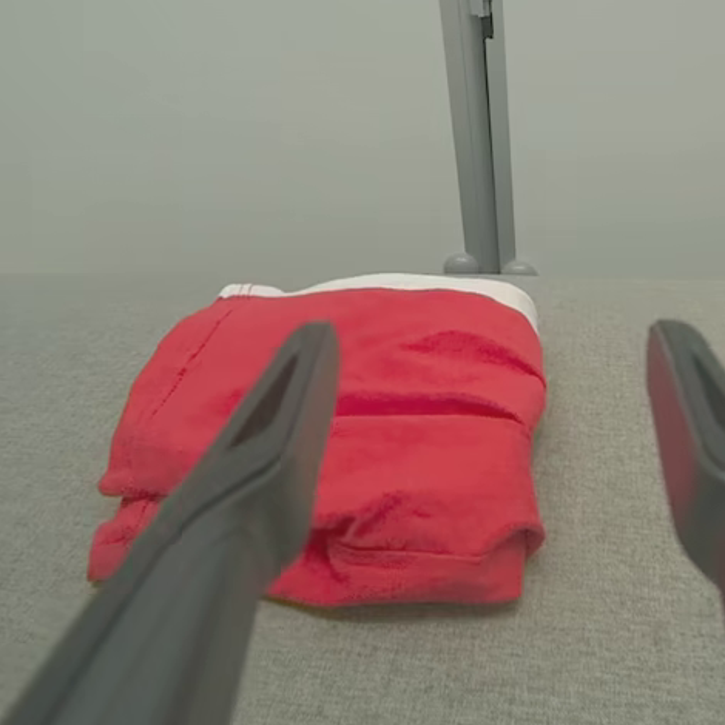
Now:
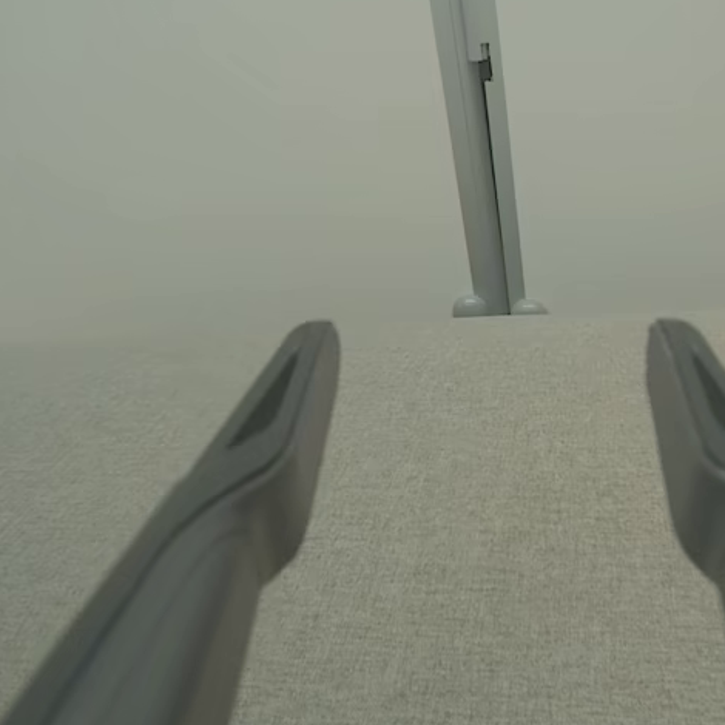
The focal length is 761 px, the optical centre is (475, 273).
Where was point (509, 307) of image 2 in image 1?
[500, 265]
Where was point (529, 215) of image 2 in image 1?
[524, 177]
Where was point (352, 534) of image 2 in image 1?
hidden
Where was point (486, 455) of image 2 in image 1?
hidden
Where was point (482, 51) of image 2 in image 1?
[484, 8]
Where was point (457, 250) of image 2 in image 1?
[451, 208]
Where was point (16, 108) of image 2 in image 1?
[18, 42]
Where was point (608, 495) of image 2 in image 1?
[557, 452]
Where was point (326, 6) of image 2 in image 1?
out of view
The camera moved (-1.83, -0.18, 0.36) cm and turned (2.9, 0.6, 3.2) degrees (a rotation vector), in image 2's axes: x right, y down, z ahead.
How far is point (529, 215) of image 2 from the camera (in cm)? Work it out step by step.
Same point in image 1: (524, 177)
Lens distortion: small
With the camera's turn undone = (524, 177) rotated by (-2.9, -0.6, -3.2) degrees = (511, 214)
Disparity in x = 511 - 529 = -18 px
Pixels from centre = 511 - 475 = 36 px
Depth = (focal length × move right - pixels from centre × move ahead) / disparity = (761 × (-1.83) - 36 × 0.36) / (-18) = (-1392.63 - 12.96) / (-18) = -1405.59 / (-18) = 78.1 cm
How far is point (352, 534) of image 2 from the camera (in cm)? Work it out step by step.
Same point in image 1: hidden, so can't triangulate
Depth ≈ 29.9 cm
